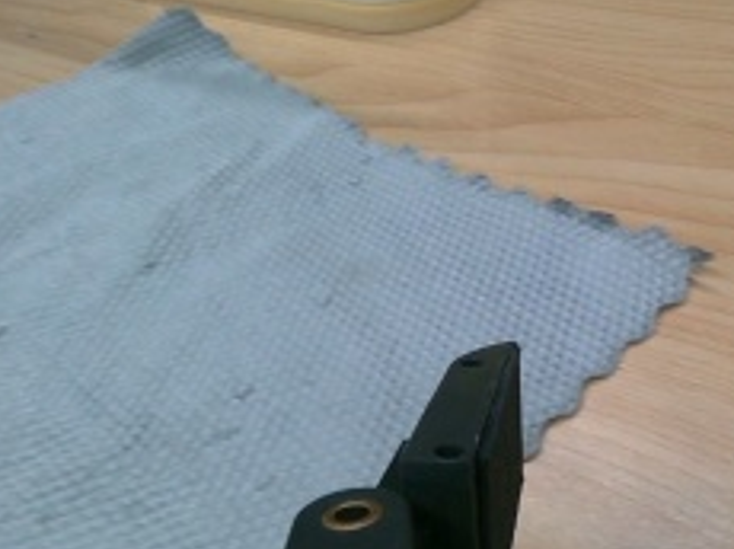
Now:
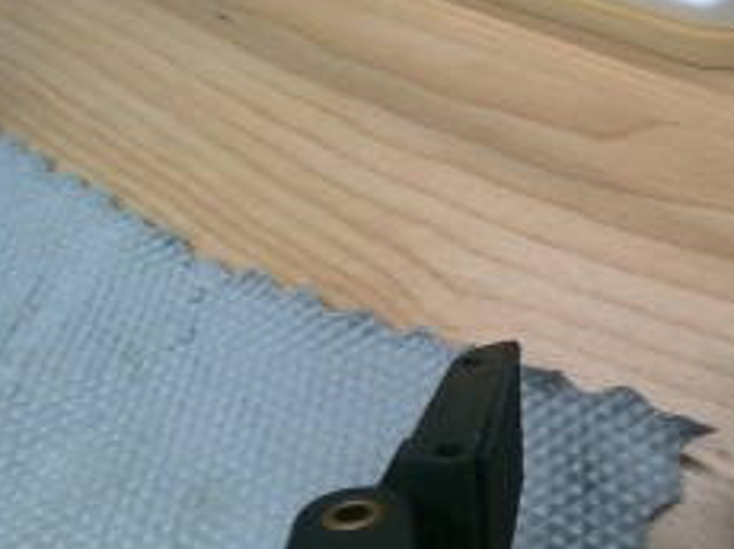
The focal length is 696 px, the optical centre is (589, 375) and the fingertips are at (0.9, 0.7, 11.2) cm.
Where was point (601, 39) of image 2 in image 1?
[306, 24]
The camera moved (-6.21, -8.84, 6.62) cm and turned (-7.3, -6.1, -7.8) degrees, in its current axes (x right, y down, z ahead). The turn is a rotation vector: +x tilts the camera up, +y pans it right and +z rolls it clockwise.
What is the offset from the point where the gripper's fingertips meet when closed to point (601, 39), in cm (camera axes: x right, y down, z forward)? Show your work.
Match in image 1: (306, 24)
Lens distortion: small
Corrected for the turn = (306, 24) rotated by (7.3, 6.1, 7.8) degrees = (428, -113)
Disparity in x = 428 - 601 = -173 px
Pixels from centre = 428 - 589 = -161 px
Depth = (focal length · move right - pixels from centre · move ahead) / disparity = (696 · (-6.21) - (-161) · 6.62) / (-173) = (-4322.16 - (-1065.82)) / (-173) = -3256.34 / (-173) = 18.8 cm
Right of the camera = (x - centre x) · depth / focal length = (601 - 589) · 18.8 / 696 = 0.3 cm
Down from the camera = (y - centre y) · depth / focal length = (39 - 375) · 18.8 / 696 = -9.1 cm
Offset = (right, down, depth) - fingertips = (0.3, -9.1, 18.8) - (0.9, 0.7, 11.2) = (-0.6, -9.8, 7.6) cm
Between the fingers? no
